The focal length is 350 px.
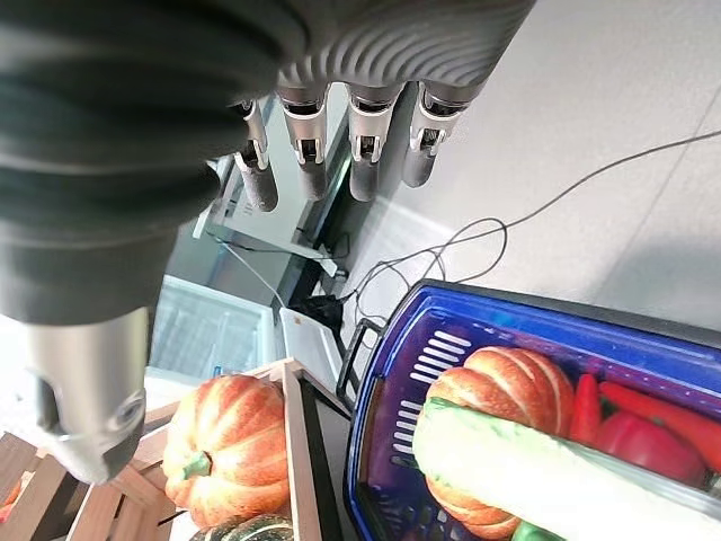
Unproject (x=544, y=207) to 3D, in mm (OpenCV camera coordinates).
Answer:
(538, -214, 955)

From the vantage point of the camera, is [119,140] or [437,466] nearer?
[119,140]

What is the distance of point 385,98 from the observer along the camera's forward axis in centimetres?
12.7

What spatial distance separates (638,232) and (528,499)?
2.261ft

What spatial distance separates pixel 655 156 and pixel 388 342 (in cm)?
70.9

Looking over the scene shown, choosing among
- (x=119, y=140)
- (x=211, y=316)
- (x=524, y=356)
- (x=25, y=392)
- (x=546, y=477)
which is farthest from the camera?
(x=211, y=316)

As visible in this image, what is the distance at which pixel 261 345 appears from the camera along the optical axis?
50.83 inches

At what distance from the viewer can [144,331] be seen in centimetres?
8.4

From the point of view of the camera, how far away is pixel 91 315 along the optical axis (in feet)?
0.231

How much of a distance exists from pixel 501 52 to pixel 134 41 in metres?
0.084

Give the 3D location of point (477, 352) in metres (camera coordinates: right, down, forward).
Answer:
(0.198, 0.095, 0.528)

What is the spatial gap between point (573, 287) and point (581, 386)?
435 millimetres

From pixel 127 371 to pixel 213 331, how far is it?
1.322 metres

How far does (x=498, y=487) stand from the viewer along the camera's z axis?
336mm

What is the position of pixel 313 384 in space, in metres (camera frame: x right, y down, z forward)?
(-0.059, 0.194, 0.709)

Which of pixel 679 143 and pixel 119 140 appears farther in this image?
pixel 679 143

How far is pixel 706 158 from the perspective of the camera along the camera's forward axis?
67.1 centimetres

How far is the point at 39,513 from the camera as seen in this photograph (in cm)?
56.3

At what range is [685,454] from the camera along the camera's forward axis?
1.159 ft

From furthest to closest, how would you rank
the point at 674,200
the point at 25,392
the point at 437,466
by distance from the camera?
the point at 674,200 → the point at 437,466 → the point at 25,392

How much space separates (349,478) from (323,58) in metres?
0.551

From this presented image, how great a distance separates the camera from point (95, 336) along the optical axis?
0.240ft
